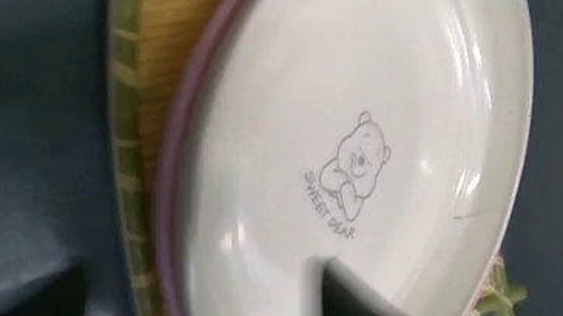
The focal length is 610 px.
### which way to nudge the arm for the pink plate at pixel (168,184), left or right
Left.

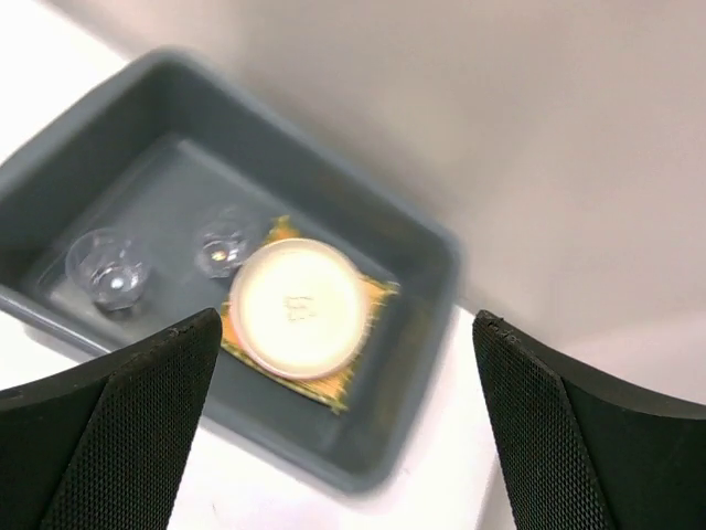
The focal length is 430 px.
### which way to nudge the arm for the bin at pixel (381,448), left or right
Right.

